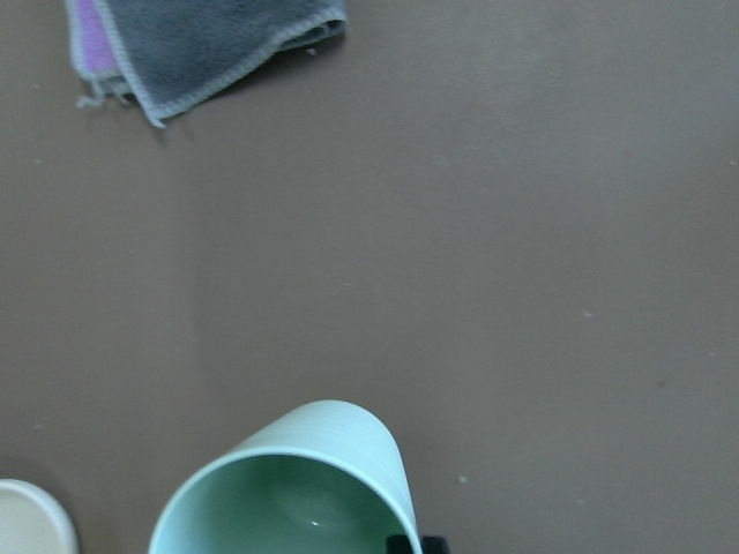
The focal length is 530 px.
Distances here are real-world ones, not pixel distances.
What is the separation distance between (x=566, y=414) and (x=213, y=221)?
0.187 m

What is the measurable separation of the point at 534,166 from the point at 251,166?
13.2 cm

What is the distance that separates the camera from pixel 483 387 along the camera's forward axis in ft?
0.796

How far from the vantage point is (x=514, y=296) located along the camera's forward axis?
24.2 centimetres

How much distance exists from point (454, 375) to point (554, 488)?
67mm

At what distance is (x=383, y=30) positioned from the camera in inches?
9.86

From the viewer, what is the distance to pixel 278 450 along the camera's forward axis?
174 mm

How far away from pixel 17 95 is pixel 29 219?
64mm

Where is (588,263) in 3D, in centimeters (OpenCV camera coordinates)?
(9.7, -0.5, 23.9)

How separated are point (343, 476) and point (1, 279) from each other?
0.196m

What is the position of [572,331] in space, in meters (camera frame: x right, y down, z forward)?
(0.090, 0.025, 0.239)

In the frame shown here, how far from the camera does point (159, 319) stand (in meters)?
0.258

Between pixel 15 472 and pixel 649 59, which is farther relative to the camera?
pixel 15 472

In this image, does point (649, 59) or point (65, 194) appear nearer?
point (649, 59)

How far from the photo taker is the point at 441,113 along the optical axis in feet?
0.810

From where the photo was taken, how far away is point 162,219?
0.259 meters

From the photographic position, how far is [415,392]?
0.246 meters

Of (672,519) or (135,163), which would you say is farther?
(135,163)

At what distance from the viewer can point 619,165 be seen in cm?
23.9

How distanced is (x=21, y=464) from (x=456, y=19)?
302 mm

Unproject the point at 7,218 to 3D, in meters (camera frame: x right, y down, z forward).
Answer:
(-0.182, -0.028, 0.267)
